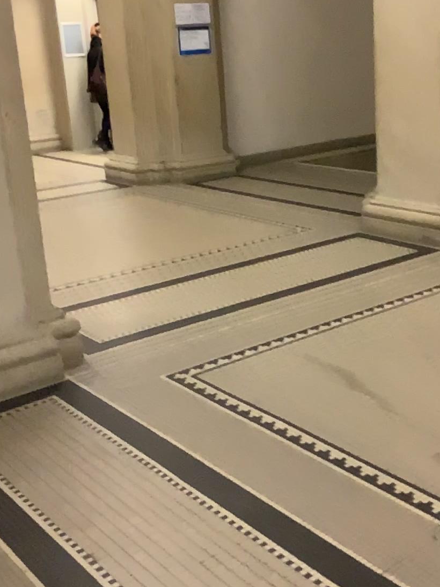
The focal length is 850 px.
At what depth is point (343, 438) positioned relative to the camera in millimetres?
3149

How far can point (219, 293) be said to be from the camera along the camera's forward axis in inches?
190

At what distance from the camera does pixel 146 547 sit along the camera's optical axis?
259 centimetres

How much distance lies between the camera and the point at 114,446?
128 inches

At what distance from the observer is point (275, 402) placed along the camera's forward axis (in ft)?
11.4

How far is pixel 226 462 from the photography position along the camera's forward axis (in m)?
3.06

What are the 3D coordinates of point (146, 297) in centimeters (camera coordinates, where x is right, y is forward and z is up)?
(-42, 487, -2)

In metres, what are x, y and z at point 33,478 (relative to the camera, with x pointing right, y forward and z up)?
(-0.64, 3.05, -0.64)

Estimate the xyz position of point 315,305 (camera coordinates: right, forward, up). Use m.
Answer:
(0.52, 4.56, -0.07)

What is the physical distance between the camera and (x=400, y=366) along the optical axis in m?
3.74

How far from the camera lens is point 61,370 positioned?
13.0 feet

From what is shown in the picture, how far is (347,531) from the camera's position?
2.58 metres
